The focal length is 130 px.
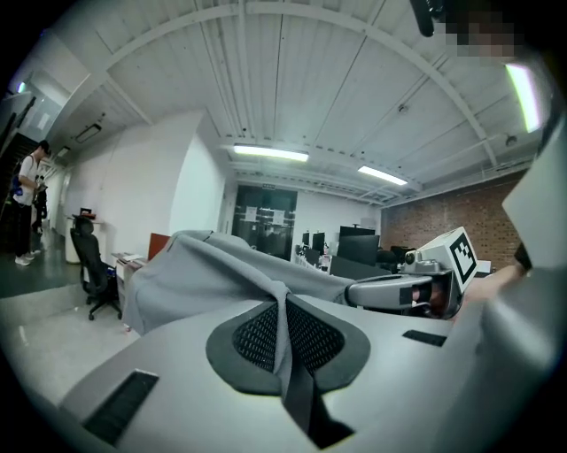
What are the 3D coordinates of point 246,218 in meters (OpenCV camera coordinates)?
(-1.118, -0.311, 4.093)

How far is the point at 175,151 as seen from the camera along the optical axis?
1.355m

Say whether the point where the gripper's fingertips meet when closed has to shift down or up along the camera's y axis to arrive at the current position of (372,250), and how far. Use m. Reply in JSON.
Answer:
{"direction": "down", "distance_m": 0.124}

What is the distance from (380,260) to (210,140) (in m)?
3.238

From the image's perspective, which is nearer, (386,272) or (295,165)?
(386,272)

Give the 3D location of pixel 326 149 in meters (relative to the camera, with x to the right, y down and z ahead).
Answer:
(0.850, -1.518, 2.315)

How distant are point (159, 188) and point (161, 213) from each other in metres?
0.333

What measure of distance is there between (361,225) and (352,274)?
3.826m

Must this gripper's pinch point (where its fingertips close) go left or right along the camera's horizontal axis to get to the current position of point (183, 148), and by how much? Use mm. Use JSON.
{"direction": "left", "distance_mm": 1304}

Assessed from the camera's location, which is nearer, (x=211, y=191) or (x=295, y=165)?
(x=211, y=191)

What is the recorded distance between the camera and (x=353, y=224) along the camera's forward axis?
4.136 meters

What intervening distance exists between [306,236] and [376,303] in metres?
3.157

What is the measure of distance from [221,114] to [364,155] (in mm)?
2663

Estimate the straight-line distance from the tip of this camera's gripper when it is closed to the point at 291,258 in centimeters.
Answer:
407.0

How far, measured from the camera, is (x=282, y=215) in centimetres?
415.1

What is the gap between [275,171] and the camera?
3.156 metres

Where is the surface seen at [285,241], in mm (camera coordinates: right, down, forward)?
(96, 431, 4086)

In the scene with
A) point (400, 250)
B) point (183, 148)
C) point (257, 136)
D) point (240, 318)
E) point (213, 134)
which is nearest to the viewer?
point (240, 318)

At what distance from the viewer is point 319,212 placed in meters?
4.108

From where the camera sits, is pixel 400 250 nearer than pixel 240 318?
No

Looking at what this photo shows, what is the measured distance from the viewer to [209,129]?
5.681 ft

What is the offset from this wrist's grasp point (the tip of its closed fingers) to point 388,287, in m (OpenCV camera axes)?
(0.113, 0.014, 0.012)

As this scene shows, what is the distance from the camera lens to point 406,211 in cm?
314.4

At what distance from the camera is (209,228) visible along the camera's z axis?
7.886ft

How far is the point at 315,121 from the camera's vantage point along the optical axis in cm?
167.4

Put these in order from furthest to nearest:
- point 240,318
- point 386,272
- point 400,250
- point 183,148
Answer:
point 400,250 > point 183,148 > point 386,272 > point 240,318

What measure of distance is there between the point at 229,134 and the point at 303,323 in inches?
113.74
